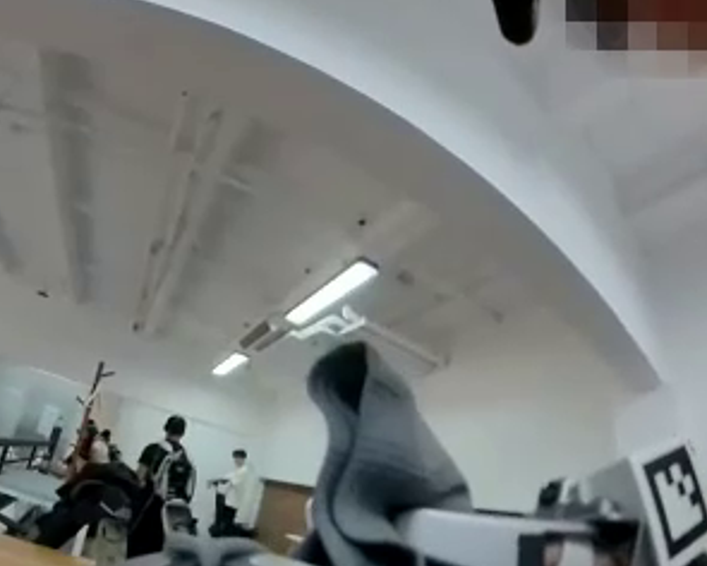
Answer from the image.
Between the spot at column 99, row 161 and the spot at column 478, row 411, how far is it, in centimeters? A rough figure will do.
417 centimeters.
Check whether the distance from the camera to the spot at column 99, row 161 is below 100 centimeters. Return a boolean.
False
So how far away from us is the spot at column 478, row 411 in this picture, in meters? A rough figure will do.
3.36 meters.
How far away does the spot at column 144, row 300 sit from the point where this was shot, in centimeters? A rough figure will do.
448 centimeters.
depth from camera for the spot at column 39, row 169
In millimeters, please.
2816 millimeters.
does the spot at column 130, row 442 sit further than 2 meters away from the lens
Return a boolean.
True
